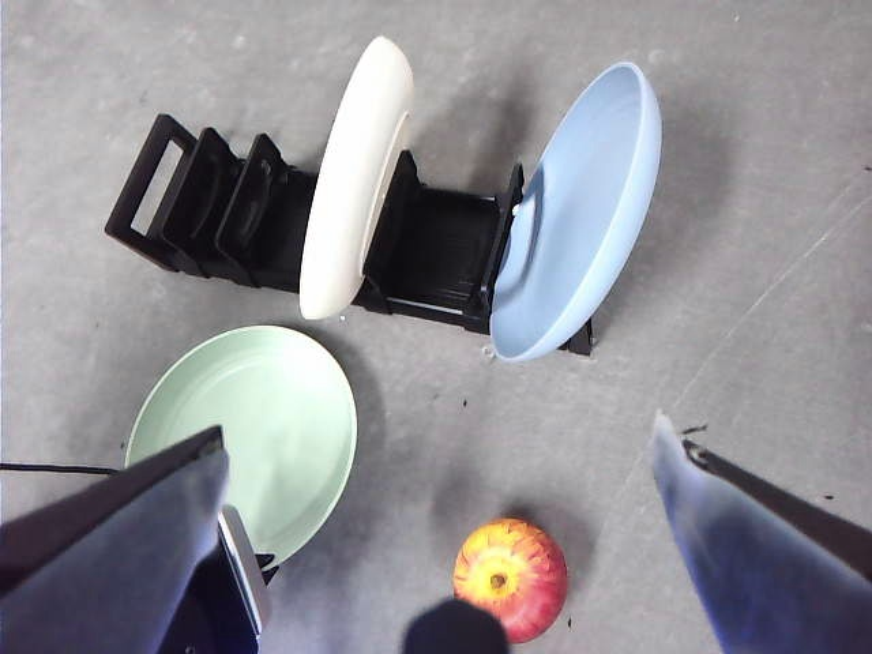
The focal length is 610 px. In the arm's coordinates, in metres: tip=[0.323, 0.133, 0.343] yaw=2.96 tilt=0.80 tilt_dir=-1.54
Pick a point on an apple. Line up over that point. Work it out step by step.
Apple: at (511, 577)
Spot straight below the gripper: (536, 538)
Error right in the image ≈ -0.016 m
Error up in the image ≈ -0.022 m
Image right, in the arm's axes = (cos(yaw), sin(yaw)) = (cos(2.96), sin(2.96)) = (-0.984, 0.181)
Image up, in the arm's axes = (-sin(yaw), cos(yaw)) = (-0.181, -0.984)
Move = error right · image right + error up · image up = -0.016 · (-0.984, 0.181) + (-0.022) · (-0.181, -0.984) = (0.020, 0.019) m
Target = tip + move = (0.323, 0.133) + (0.020, 0.019) = (0.343, 0.152) m
Length of the move = √(0.020² + 0.019²) = 0.028 m
Lined up to begin with (within 0.02 m)? 0.028 ≥ 0.02, so no
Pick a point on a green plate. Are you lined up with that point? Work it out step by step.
Green plate: at (247, 424)
Spot straight below the gripper: (536, 538)
Error right in the image ≈ -0.237 m
Error up in the image ≈ 0.095 m
Image right, in the arm's axes = (cos(yaw), sin(yaw)) = (cos(2.96), sin(2.96)) = (-0.984, 0.181)
Image up, in the arm's axes = (-sin(yaw), cos(yaw)) = (-0.181, -0.984)
Move = error right · image right + error up · image up = -0.237 · (-0.984, 0.181) + 0.095 · (-0.181, -0.984) = (0.216, -0.136) m
Target = tip + move = (0.323, 0.133) + (0.216, -0.136) = (0.539, -0.003) m
Length of the move = √(0.216² + (-0.136)²) = 0.255 m
Lined up (within 0.02 m)? 0.255 ≥ 0.02, so no
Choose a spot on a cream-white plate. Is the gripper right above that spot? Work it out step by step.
Cream-white plate: at (357, 169)
Spot straight below the gripper: (536, 538)
Error right in the image ≈ -0.080 m
Error up in the image ≈ 0.185 m
Image right, in the arm's axes = (cos(yaw), sin(yaw)) = (cos(2.96), sin(2.96)) = (-0.984, 0.181)
Image up, in the arm's axes = (-sin(yaw), cos(yaw)) = (-0.181, -0.984)
Move = error right · image right + error up · image up = -0.080 · (-0.984, 0.181) + 0.185 · (-0.181, -0.984) = (0.045, -0.197) m
Target = tip + move = (0.323, 0.133) + (0.045, -0.197) = (0.368, -0.064) m
Length of the move = √(0.045² + (-0.197)²) = 0.202 m
Lined up (within 0.02 m)? 0.202 ≥ 0.02, so no
